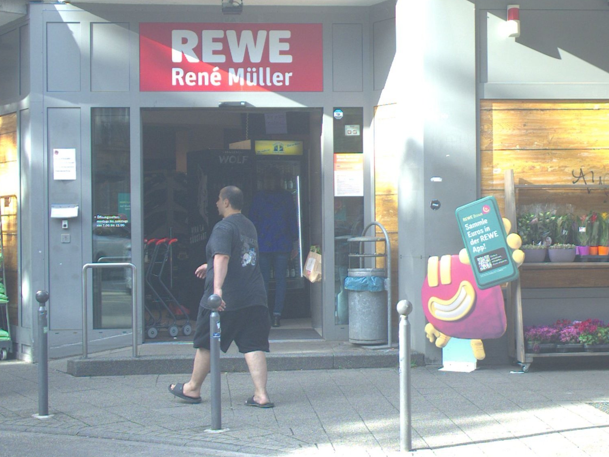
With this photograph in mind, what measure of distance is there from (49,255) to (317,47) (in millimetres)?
3306

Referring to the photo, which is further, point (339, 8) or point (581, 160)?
point (339, 8)

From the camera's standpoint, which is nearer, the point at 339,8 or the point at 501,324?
the point at 501,324

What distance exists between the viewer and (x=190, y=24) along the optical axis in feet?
44.5

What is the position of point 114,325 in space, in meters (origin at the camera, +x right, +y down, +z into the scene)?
(-1.85, 0.94, 13.55)

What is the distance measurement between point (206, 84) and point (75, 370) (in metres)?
3.06

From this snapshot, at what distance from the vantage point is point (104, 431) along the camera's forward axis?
393 inches

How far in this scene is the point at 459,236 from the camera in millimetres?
12616

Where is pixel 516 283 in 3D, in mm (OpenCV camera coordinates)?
(1879, 486, 12234)

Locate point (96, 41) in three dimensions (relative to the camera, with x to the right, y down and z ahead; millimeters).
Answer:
(-2017, -1805, 13520)

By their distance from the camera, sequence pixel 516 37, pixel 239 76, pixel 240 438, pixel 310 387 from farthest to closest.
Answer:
1. pixel 239 76
2. pixel 516 37
3. pixel 310 387
4. pixel 240 438

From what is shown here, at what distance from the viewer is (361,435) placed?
948cm

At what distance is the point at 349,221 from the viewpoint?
45.2 ft

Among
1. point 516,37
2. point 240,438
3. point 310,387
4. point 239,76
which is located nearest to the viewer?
point 240,438

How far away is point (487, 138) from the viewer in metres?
12.6

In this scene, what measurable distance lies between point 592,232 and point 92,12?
5223mm

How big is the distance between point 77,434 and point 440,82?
4.82m

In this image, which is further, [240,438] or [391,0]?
[391,0]

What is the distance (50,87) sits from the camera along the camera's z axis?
13480 mm

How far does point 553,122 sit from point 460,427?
13.8 feet

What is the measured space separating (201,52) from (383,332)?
10.6 feet

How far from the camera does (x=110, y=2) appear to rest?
44.1 feet

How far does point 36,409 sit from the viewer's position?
10.8m
